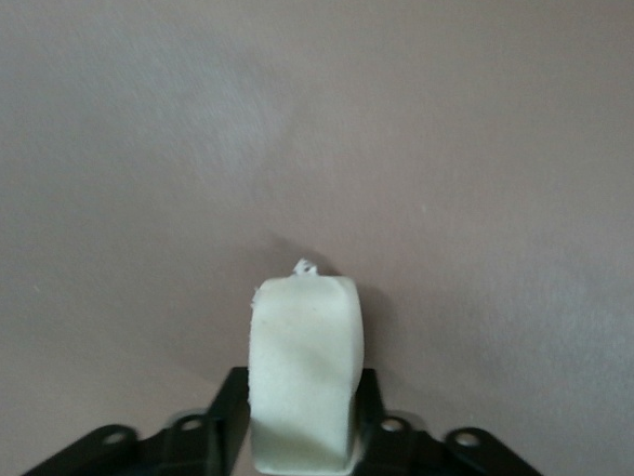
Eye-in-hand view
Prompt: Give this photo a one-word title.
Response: Grasped

Prompt: What's the distance from my viewpoint to the spot at (x=305, y=375), in inches?
Response: ~5.2 inches

Prompt: is the spot at pixel (x=483, y=133) behind the spot at pixel (x=261, y=438) depth-wise
Yes or no?
Response: yes

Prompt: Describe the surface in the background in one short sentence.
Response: It is a plain, smooth, greyish-beige surface with soft shadows.

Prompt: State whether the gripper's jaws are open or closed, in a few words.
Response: Closed around an object

